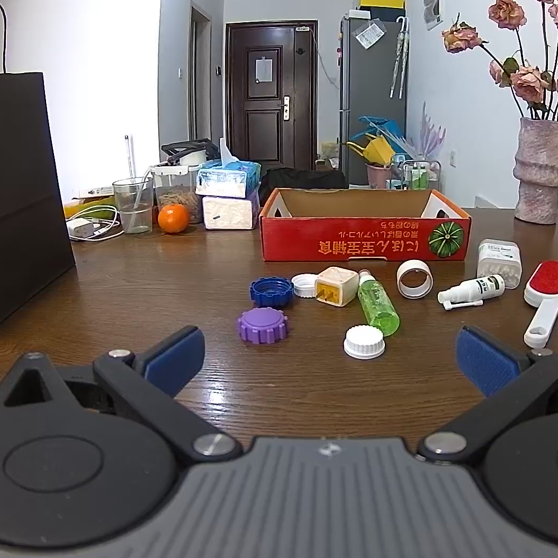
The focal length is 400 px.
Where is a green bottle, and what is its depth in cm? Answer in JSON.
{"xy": [377, 305], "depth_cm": 41.4}
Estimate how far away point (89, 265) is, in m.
0.567
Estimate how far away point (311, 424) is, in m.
0.283
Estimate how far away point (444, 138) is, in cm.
228.1
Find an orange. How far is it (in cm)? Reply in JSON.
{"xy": [173, 218], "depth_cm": 71.5}
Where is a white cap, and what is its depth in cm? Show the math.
Location: (364, 341)
Edge pixels: (343, 342), (385, 342)
Size in pixels = 385 − 343 = 42 px
Physical size ≈ 4.1 cm
Distance = focal length × physical size / size in pixels = 400 × 4.1 / 42 = 39.0 cm
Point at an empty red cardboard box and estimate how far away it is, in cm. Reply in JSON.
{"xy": [363, 239], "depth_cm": 59.4}
